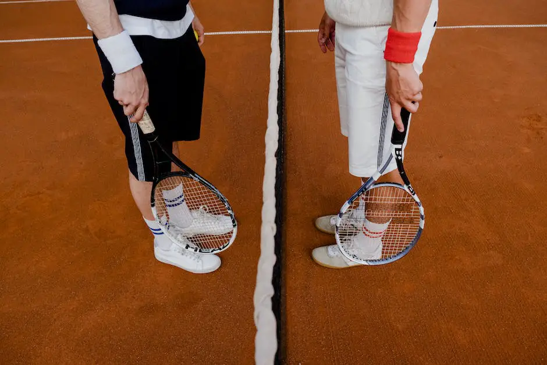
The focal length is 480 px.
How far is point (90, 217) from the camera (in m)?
2.032
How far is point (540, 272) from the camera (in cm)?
173.3
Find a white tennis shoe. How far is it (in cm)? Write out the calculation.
Position in the image: (205, 224)
Endpoints: (164, 225), (231, 223)
Apparent size = √((231 − 164)² + (225 − 223)²) = 67 px
Physical size ≈ 25.3 cm
Depth = focal length × physical size / apparent size = 480 × 25.3 / 67 = 181.3 cm
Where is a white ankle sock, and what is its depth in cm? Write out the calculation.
Position in the image: (177, 207)
Endpoints: (171, 190), (184, 227)
Apparent size = √((184 − 171)² + (227 − 190)²) = 39 px
Physical size ≈ 14.1 cm
Depth = focal length × physical size / apparent size = 480 × 14.1 / 39 = 173.5 cm
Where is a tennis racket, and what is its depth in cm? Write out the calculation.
Position in the image: (381, 214)
Endpoints: (365, 264), (409, 113)
Apparent size = √((409 − 365)² + (264 − 113)²) = 157 px
Physical size ≈ 54.0 cm
Depth = focal length × physical size / apparent size = 480 × 54.0 / 157 = 165.1 cm
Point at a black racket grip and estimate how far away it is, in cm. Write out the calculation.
Position in the image: (401, 134)
Endpoints: (395, 144), (407, 110)
Apparent size = √((407 − 395)² + (144 − 110)²) = 36 px
Physical size ≈ 9.9 cm
Depth = focal length × physical size / apparent size = 480 × 9.9 / 36 = 132.0 cm
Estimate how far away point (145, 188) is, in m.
1.585
